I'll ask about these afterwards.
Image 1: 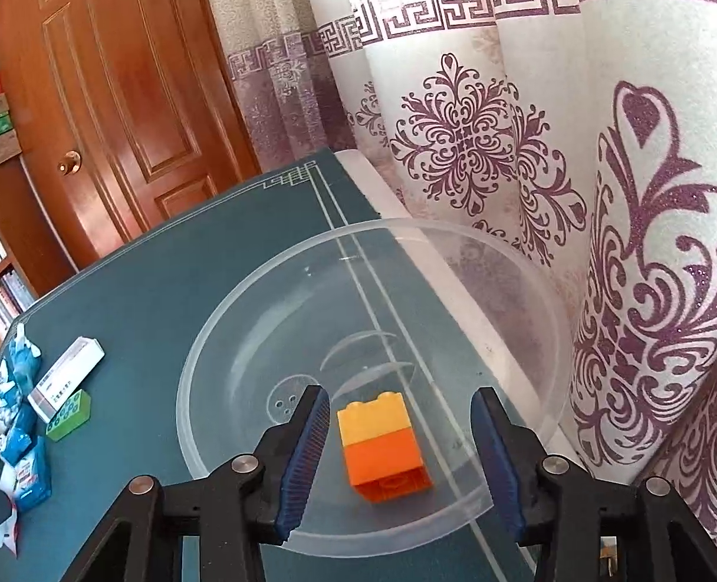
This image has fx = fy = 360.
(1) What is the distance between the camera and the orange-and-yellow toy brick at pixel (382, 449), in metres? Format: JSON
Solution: {"answer_m": 0.141}
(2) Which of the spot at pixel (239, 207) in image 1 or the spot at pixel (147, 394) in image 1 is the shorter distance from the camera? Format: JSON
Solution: {"answer": "spot at pixel (147, 394) in image 1"}
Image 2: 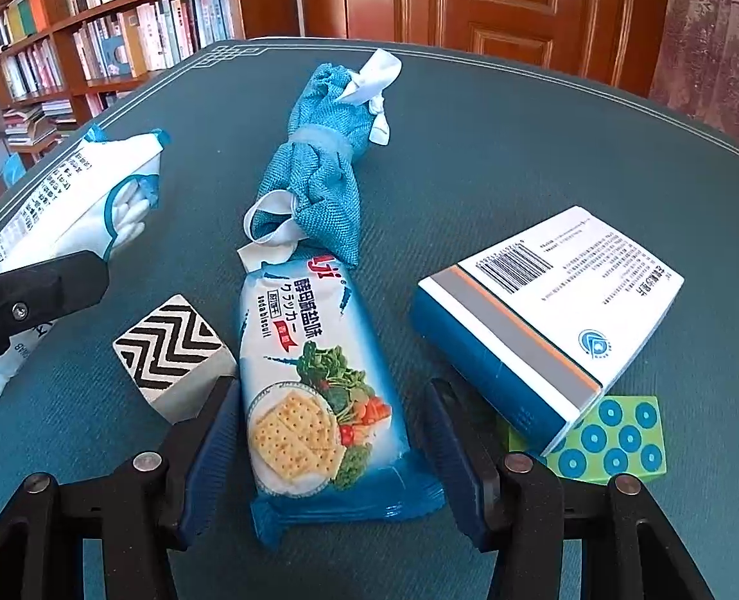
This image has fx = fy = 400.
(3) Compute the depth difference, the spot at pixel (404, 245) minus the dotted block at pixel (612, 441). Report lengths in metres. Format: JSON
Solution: {"answer_m": 0.072}
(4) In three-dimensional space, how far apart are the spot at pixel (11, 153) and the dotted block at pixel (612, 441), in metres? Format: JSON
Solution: {"answer_m": 2.454}
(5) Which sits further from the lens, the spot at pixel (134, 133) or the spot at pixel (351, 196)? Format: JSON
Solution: {"answer": "spot at pixel (134, 133)"}
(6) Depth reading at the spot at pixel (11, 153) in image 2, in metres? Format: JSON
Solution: {"answer_m": 1.335}
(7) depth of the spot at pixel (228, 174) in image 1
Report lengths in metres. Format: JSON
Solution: {"answer_m": 0.991}
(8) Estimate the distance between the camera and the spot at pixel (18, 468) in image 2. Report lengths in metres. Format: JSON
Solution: {"answer_m": 0.103}
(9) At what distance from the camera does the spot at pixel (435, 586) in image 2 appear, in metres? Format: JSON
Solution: {"answer_m": 0.093}
